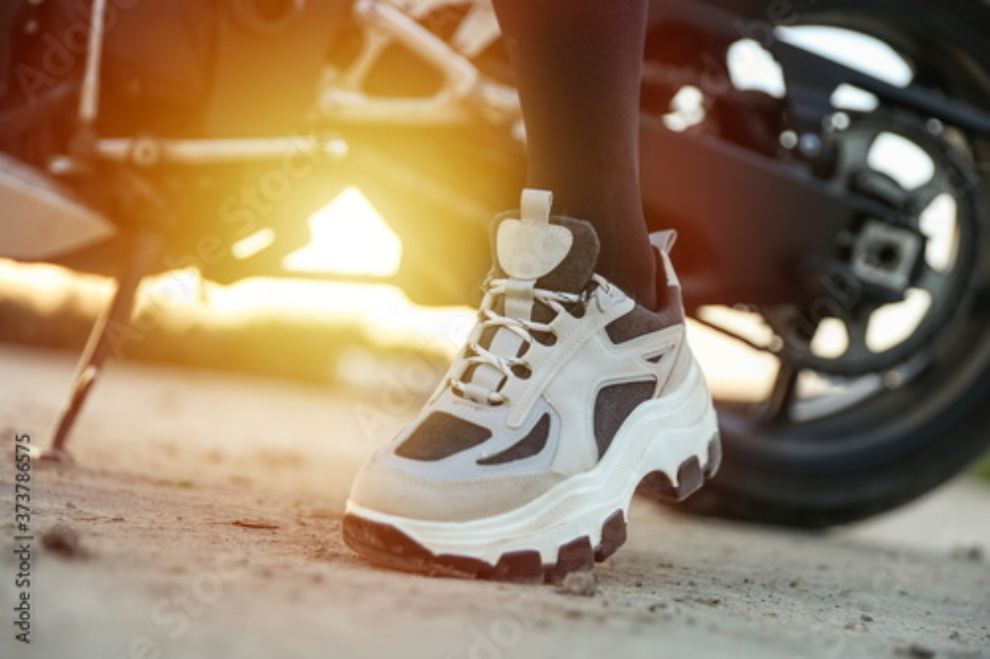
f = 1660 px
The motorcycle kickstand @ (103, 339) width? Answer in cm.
Around 2.6 centimetres.
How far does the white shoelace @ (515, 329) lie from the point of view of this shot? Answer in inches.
Around 35.5 inches.
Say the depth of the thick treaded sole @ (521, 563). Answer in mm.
Around 865 millimetres.
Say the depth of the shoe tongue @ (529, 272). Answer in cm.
Around 90.6 centimetres.
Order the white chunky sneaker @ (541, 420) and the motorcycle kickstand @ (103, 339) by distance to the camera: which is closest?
The white chunky sneaker.
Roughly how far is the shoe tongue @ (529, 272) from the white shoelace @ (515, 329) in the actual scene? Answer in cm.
Around 3.3 centimetres.
